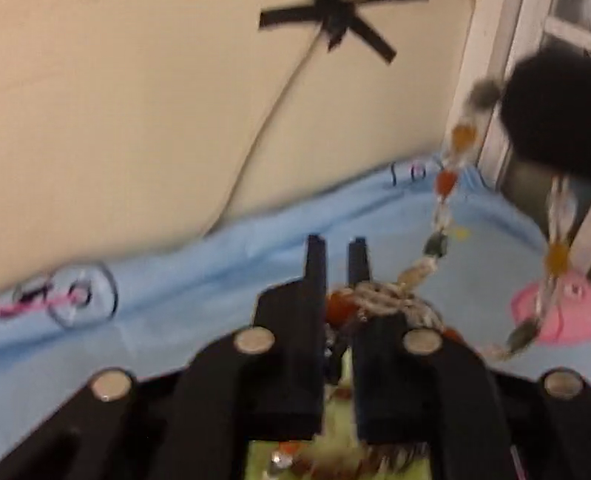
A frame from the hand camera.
Please report the distance between the lens and point [318, 83]. Report lengths in inches. Round it. Use a full sentence. Answer: From the lens, point [318, 83] is about 18 in away.
Could you estimate how far point [50, 47] is from the camera? Report lengths in inches. Round it. Use a full sentence. Answer: The distance between the camera and point [50, 47] comes out to 11 in.
Would you say point [53, 249] or point [580, 86] is farther from the camera? Use a full sentence. Answer: Comparing point [53, 249] with point [580, 86], the object at greater depth is point [53, 249].
i need the depth for point [113, 349]
Report lengths in inches. Round it. Use a full sentence. Answer: Seen from the camera, point [113, 349] lies at a depth of 15 in.
Next: point [174, 15] or point [550, 336], which is closer to the camera? Use a full sentence. Answer: Between point [174, 15] and point [550, 336], the one more in the foreground is point [174, 15].
Estimate the true distance between point [580, 86] and point [174, 15]. Report lengths in inches. Round it. Use a full sentence. Answer: The Euclidean distance from point [580, 86] to point [174, 15] measures 13 in.
Distance between point [50, 47] and point [53, 249] please
Report lengths in inches. Round it. Use a full sentence. Answer: The segment joining point [50, 47] and point [53, 249] has a length of 7 in.
